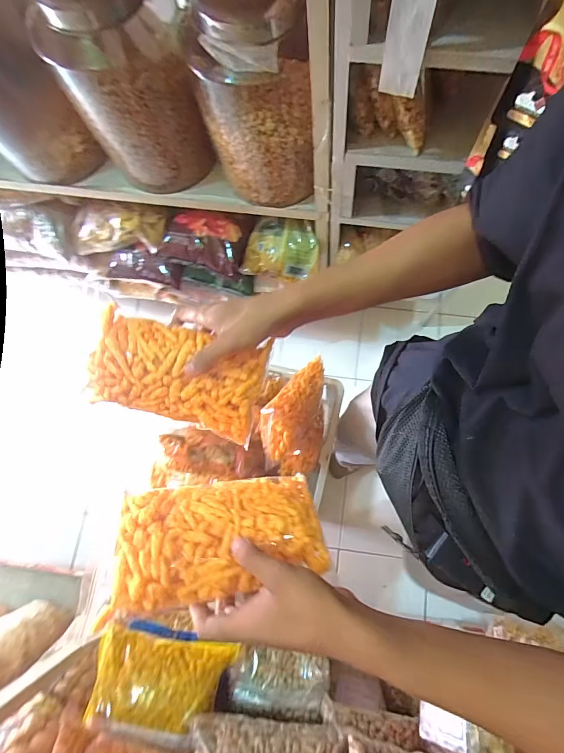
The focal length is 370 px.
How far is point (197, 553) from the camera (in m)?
0.335
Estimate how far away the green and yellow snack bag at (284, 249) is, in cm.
99.6
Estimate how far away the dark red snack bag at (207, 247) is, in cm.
97.2
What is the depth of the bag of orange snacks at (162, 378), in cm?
41.0
